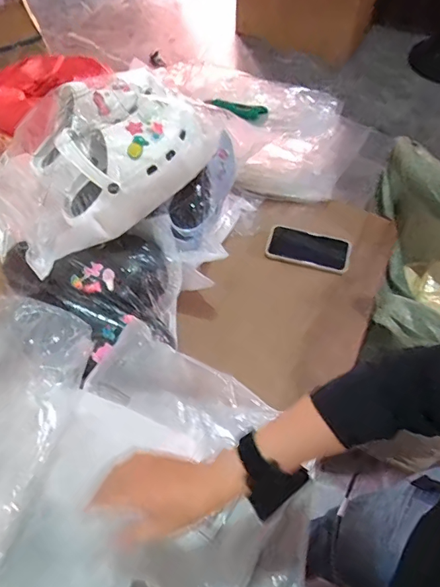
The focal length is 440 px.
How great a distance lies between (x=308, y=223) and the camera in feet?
2.91

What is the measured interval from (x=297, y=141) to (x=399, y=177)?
23.3 cm

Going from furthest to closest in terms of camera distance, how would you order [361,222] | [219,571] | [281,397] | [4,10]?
[4,10] → [361,222] → [281,397] → [219,571]

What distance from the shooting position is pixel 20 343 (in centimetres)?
65.2

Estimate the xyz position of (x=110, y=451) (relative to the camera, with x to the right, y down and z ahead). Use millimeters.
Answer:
(-152, 221, 603)

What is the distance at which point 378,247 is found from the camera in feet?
2.90

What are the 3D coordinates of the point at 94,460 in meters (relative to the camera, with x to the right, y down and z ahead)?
(-0.171, 0.229, 0.592)

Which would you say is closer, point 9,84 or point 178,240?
point 178,240

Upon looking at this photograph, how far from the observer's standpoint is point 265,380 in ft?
2.35

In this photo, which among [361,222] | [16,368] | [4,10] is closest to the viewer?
[16,368]

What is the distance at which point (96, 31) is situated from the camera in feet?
7.10

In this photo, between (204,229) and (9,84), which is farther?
(9,84)

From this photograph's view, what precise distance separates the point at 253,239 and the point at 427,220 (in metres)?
0.39

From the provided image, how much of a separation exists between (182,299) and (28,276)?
0.847ft

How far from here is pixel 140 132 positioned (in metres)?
0.65

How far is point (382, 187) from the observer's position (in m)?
0.95

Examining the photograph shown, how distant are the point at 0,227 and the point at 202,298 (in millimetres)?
367

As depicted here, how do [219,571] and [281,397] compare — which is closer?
[219,571]

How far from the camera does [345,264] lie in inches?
33.26

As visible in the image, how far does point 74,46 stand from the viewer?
218.1 centimetres

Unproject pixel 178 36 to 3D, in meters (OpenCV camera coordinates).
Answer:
(-0.176, -1.114, 1.982)

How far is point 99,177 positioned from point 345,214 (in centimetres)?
48.9

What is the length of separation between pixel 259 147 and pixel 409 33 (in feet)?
5.60
